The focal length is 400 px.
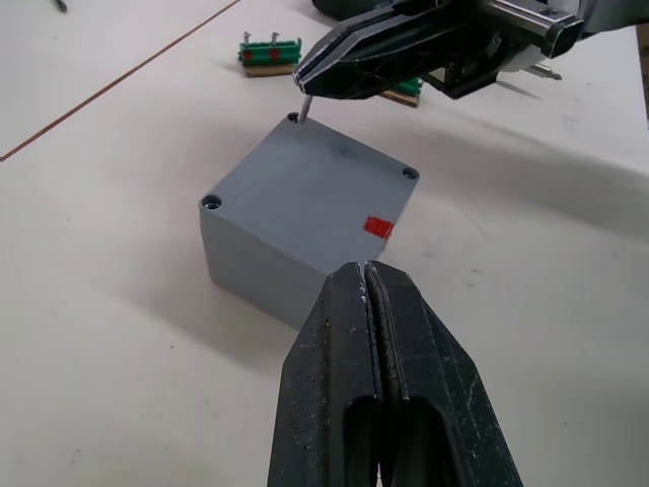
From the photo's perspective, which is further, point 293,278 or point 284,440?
point 293,278

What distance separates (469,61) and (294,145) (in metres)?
0.09

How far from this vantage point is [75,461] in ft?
0.48

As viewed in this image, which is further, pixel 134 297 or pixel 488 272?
pixel 488 272

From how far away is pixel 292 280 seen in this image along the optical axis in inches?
6.18

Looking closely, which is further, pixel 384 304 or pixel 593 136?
pixel 593 136

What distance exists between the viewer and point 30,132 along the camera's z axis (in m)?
0.23

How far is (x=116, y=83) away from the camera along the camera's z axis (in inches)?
10.54

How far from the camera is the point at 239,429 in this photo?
160mm

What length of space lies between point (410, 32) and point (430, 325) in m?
0.14

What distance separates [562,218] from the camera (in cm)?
26.7

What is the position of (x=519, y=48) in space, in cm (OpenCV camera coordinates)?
(8.6, -8.5, 17.4)

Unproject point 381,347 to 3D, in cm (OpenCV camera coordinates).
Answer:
(1.0, 1.8, 6.8)

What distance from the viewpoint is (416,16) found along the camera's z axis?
162 millimetres

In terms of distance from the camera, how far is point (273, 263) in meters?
0.15

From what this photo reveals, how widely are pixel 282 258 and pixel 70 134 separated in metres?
0.17

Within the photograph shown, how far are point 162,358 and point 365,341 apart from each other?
0.13 meters
